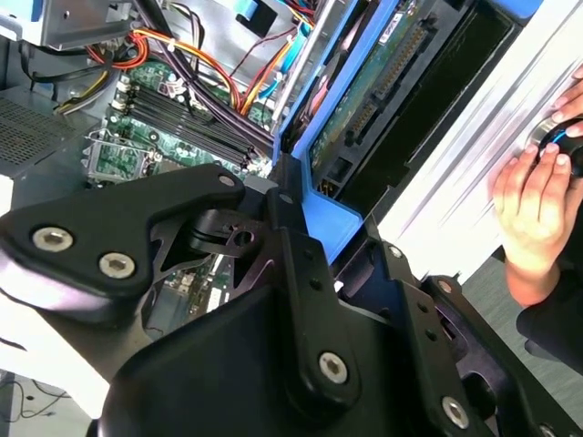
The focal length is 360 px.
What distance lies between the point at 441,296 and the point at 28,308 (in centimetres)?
10.6

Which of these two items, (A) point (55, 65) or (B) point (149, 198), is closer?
(B) point (149, 198)

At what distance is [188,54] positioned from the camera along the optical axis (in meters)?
0.306

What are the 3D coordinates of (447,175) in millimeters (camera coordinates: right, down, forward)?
(194, -51, 442)

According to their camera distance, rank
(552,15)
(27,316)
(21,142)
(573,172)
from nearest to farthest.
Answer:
(27,316) < (21,142) < (552,15) < (573,172)

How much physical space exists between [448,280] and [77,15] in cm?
28.3

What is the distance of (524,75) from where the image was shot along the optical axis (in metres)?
0.383

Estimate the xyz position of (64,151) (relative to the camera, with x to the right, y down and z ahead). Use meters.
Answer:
(-0.210, -0.060, 0.332)

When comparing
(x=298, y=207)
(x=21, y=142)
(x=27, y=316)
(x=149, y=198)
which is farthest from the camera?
(x=21, y=142)

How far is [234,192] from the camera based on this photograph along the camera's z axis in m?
0.106

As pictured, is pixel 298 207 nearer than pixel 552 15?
Yes

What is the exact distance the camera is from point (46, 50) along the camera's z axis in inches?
14.04

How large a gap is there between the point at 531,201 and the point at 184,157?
15.56 inches

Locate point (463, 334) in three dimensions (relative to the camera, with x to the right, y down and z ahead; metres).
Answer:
(0.050, 0.034, 0.104)

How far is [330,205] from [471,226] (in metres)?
0.419

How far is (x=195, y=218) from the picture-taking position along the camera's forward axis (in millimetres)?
98

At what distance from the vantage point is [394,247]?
0.127 metres

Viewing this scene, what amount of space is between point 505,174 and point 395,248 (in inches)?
15.11

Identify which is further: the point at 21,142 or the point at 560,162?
the point at 560,162

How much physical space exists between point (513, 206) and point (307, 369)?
447 millimetres

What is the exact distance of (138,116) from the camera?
379 millimetres

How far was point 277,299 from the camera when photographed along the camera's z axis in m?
0.081

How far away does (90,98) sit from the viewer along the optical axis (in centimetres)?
36.7
